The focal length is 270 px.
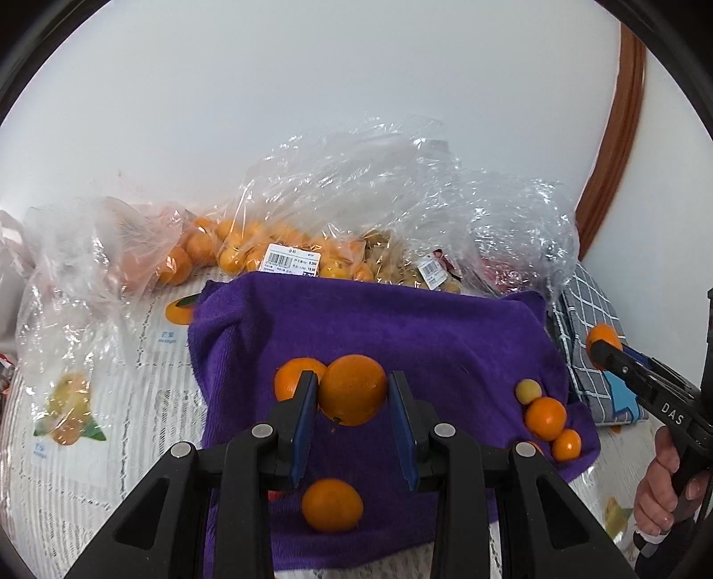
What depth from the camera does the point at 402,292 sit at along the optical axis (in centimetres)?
26.1

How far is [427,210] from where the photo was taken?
313mm

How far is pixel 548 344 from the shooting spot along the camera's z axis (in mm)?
259

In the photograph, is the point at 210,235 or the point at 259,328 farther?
the point at 210,235

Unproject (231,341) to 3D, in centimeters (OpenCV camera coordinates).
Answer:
(-8.4, 2.3, 17.5)

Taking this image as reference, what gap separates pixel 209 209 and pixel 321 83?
0.203m

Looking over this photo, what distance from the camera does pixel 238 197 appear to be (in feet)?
0.864

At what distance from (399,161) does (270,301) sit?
0.229 metres

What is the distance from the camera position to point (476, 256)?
32.7cm

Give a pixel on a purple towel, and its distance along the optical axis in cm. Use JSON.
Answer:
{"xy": [401, 329], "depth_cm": 26.5}

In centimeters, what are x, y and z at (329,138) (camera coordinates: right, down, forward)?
(-2.5, -18.5, 25.5)

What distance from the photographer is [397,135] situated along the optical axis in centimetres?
20.7

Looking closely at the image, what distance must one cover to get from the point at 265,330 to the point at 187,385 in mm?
80

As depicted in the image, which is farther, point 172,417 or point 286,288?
point 286,288

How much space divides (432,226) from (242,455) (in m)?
0.313

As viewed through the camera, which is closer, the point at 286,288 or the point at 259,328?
the point at 259,328

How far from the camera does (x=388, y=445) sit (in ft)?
0.581

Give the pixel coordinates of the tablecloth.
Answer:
(89,445)

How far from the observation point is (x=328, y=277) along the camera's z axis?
248 mm
